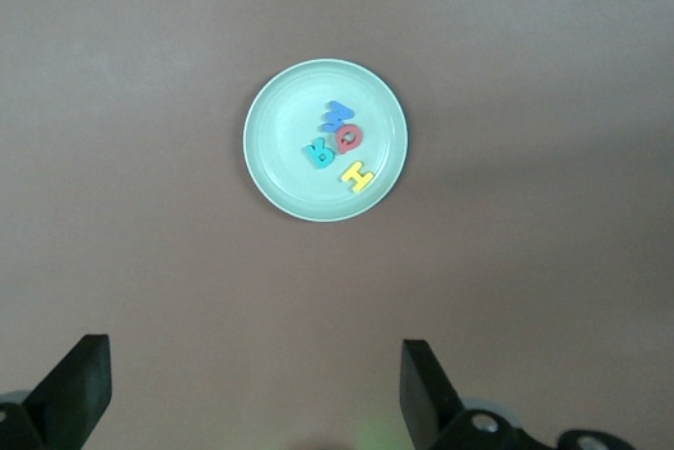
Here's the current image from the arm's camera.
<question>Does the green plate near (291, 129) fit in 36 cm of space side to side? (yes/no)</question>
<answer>yes</answer>
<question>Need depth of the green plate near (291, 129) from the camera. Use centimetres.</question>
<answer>61.8</answer>
